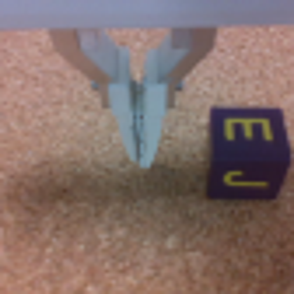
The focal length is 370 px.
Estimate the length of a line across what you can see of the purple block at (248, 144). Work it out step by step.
Actual size ~ 4.4 cm
Edge pixels: (248, 110), (248, 197)
Size in the image = 197 - 110 = 87 px
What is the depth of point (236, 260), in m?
0.174
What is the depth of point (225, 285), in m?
0.167
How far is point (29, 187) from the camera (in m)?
0.206
